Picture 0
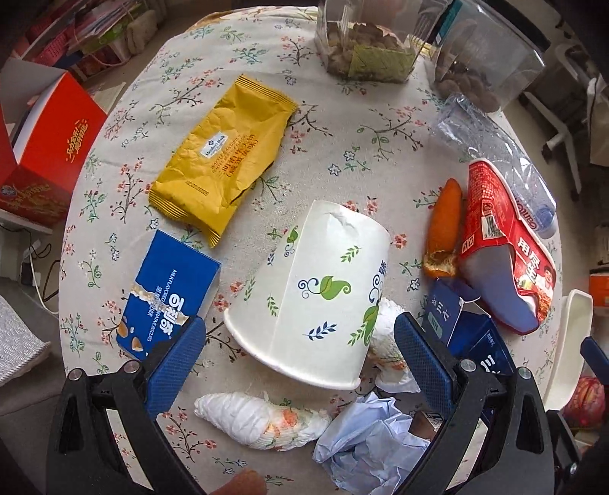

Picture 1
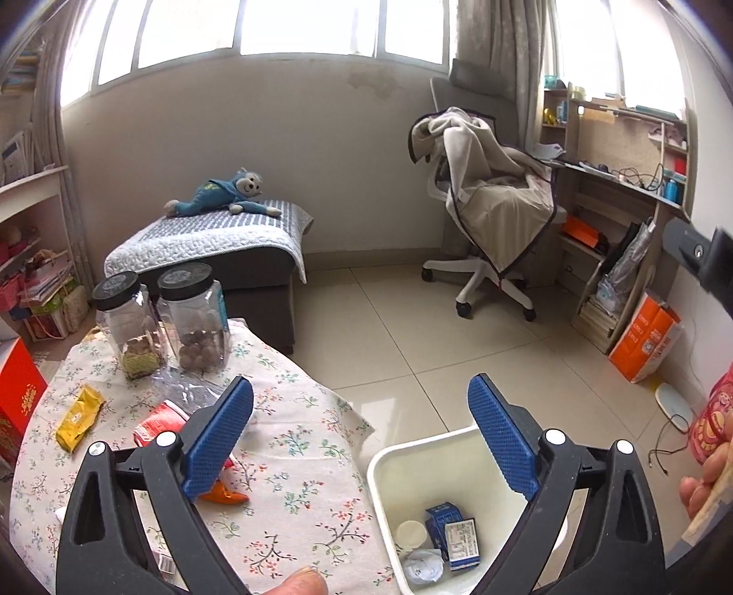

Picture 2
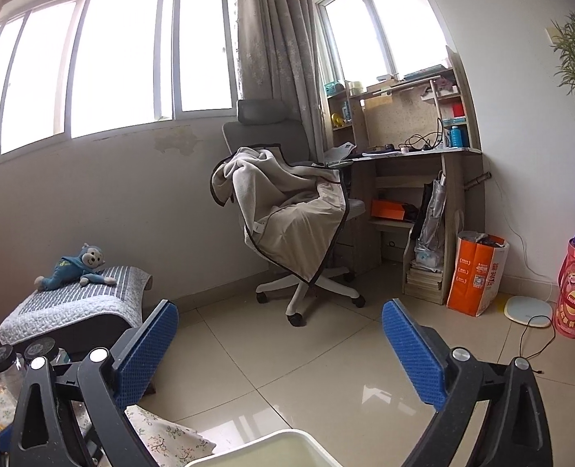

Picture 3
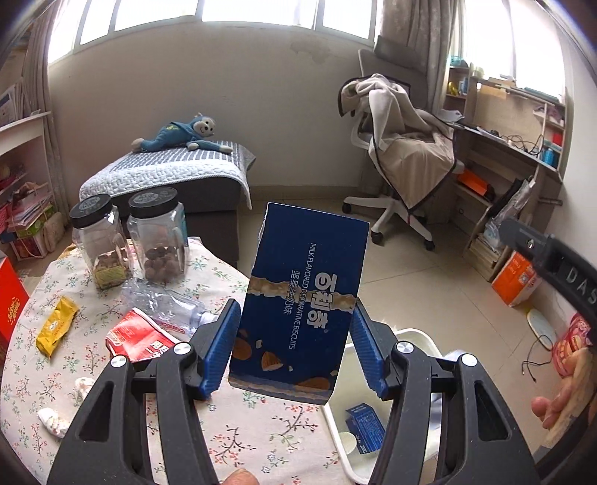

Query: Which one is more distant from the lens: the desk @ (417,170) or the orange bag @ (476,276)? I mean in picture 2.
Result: desk
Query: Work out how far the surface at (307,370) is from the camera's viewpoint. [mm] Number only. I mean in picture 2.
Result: 781
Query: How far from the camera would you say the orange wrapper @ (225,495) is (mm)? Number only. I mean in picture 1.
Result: 225
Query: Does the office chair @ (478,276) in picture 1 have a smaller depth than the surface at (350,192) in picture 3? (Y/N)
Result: Y
